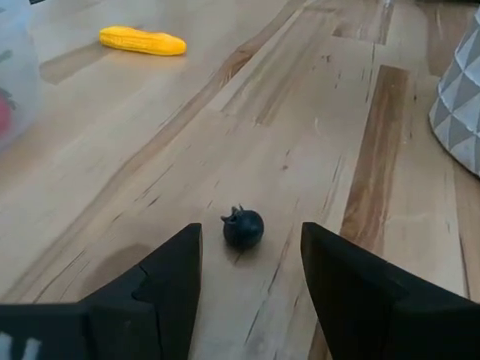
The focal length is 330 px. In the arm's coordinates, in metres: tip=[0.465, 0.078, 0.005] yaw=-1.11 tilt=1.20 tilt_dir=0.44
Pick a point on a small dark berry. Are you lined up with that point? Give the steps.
Small dark berry: pixel (243, 229)
Where the gripper would land if lowered vertically: (254, 249)
Error right in the picture ≈ -0.004 m
Error up in the picture ≈ 0.005 m
Picture right, in the arm's axes = (cos(yaw), sin(yaw)) = (cos(-1.11), sin(-1.11)) = (0.445, -0.896)
Picture up, in the arm's axes = (-sin(yaw), cos(yaw)) = (0.896, 0.445)
Move = error right · picture right + error up · picture up = -0.004 · (0.445, -0.896) + 0.005 · (0.896, 0.445) = (0.003, 0.006) m
New position = tip + move = (0.465, 0.078) + (0.003, 0.006) = (0.468, 0.084) m
Length of the move = √(0.003² + 0.006²) = 0.007 m
Lined up (within 0.02 m)? 0.007 < 0.02, so yes
